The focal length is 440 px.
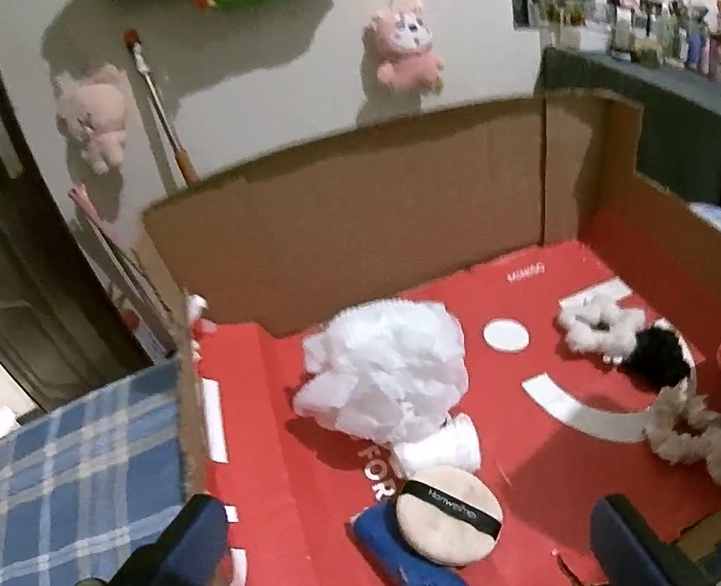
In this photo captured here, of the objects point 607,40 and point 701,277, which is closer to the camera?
point 701,277

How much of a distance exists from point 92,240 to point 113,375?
44.2cm

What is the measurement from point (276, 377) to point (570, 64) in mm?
1154

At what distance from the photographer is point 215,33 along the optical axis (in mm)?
896

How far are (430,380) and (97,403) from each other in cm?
29.4

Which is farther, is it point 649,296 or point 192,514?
point 649,296

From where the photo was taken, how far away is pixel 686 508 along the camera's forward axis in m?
0.168

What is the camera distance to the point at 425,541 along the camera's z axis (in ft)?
0.572

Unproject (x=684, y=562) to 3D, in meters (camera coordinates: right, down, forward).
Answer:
(0.064, 0.051, 0.058)

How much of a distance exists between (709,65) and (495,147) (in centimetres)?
120.8

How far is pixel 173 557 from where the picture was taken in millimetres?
74

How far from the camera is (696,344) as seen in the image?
0.828 feet

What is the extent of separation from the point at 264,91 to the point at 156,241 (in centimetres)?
91.1

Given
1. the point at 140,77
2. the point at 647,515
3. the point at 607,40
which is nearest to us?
the point at 647,515

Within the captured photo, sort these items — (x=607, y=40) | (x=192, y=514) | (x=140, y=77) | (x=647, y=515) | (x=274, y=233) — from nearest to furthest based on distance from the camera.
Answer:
(x=192, y=514) < (x=647, y=515) < (x=274, y=233) < (x=140, y=77) < (x=607, y=40)

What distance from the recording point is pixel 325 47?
992 mm

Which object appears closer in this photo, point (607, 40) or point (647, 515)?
point (647, 515)

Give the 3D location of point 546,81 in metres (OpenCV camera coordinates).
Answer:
(0.516, -0.647, 1.110)

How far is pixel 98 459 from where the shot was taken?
27.9 cm

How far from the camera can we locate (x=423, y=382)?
0.685ft

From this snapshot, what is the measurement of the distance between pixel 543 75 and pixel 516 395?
3.963ft

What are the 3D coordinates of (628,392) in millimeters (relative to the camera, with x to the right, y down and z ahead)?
(170, 58, 237)

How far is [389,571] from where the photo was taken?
0.176m
